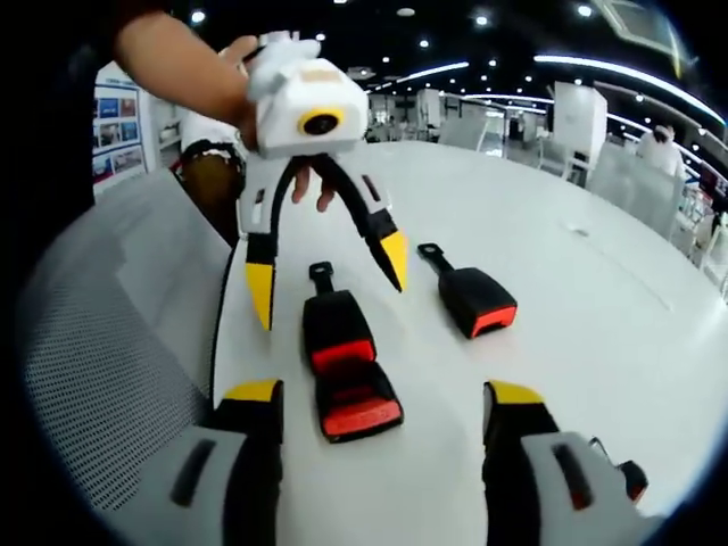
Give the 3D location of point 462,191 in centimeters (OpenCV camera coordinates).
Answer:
(21.6, -20.9, 52.2)

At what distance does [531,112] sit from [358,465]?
6.739m

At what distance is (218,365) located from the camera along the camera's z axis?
0.585 feet

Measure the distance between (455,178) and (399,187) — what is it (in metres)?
0.200

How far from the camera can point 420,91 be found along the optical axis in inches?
186.24

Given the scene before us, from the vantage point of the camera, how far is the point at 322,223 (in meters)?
0.401

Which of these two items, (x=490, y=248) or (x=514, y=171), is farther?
(x=514, y=171)

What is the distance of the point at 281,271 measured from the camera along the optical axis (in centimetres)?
29.2

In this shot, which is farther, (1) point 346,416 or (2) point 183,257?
(2) point 183,257

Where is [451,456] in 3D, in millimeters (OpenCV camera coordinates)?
(50, 113, 116)

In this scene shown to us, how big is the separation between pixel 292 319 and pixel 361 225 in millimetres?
112

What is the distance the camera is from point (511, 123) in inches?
173.02

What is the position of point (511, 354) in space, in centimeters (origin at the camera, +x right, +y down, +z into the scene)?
(11.8, 6.4, 17.3)

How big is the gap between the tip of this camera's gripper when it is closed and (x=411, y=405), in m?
0.044

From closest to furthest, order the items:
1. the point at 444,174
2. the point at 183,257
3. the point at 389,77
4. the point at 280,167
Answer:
the point at 280,167 → the point at 183,257 → the point at 444,174 → the point at 389,77

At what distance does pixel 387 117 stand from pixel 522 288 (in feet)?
21.981

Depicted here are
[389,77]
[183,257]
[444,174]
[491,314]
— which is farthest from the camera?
[389,77]

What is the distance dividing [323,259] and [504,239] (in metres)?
0.270

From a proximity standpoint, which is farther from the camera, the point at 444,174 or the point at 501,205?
the point at 444,174

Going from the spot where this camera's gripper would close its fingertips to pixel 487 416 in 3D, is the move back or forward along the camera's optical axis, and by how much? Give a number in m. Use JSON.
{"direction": "back", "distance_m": 0.041}

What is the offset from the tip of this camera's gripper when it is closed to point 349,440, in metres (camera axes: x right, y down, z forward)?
(-0.018, 0.042, 0.003)

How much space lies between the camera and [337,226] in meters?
0.384

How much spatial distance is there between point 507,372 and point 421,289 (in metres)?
0.123

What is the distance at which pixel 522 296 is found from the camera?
22.8cm

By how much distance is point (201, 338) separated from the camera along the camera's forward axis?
0.672 feet

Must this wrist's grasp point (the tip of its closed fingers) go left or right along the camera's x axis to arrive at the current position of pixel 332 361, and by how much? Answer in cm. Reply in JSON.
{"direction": "left", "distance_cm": 3.2}

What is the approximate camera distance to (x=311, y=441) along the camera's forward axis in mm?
131
